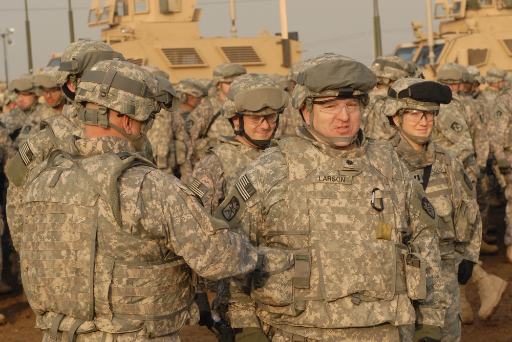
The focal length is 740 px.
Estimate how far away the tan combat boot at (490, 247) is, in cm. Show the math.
Endpoints: (480, 248), (498, 248)
True size ≈ 25.3 cm
Size in pixels = 498 - 480 = 18 px
Distance from the camera = focal length × true size / size in pixels = 740 × 25.3 / 18 = 1040.1 cm
